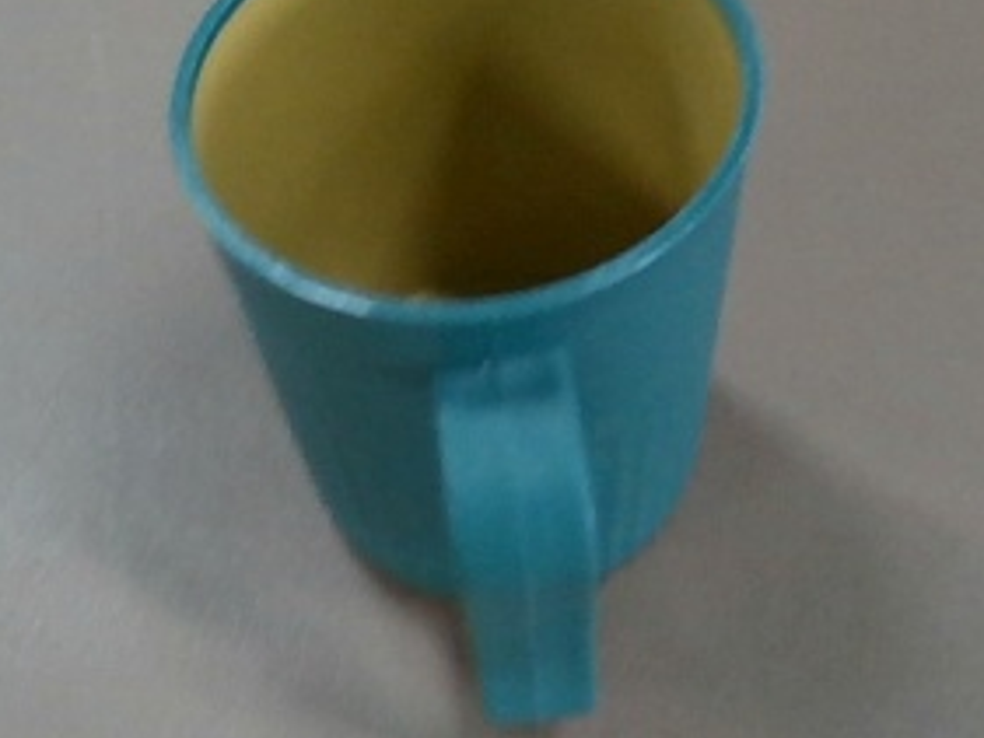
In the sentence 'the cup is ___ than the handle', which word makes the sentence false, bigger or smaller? smaller
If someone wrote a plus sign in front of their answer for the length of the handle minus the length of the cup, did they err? yes
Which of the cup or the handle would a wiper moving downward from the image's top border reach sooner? the cup
